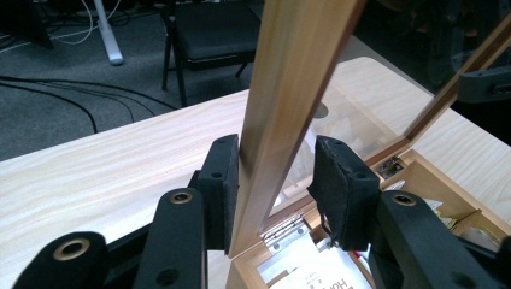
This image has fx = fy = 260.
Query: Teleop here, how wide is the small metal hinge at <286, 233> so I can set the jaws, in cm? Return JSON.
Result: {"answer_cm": 1.5}
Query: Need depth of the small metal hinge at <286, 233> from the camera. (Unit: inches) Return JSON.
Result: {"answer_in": 7.9}
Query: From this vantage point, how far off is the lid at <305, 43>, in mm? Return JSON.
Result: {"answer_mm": 64}
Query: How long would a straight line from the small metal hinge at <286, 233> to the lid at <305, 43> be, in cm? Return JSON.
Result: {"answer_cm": 16.6}
